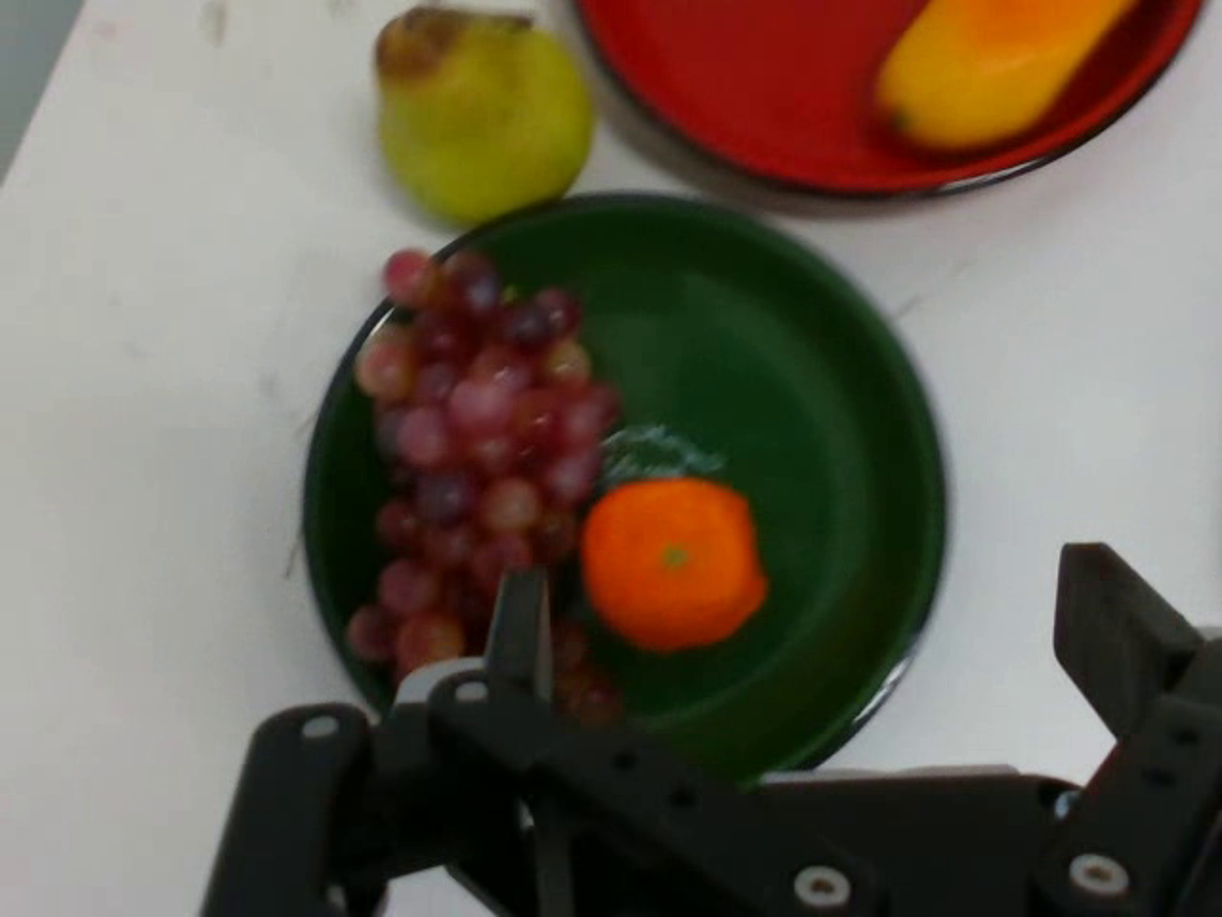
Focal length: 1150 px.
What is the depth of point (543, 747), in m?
0.119
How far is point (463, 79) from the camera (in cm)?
36.8
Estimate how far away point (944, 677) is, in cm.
39.8
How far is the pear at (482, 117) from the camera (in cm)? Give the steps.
Physical size ≈ 7.7 cm
Edges: (379, 117), (594, 117)
Apparent size = 594 − 379 = 215 px
Distance from the camera = focal length × physical size ÷ apparent size = 1150 × 7.7 ÷ 215 = 41.2 cm
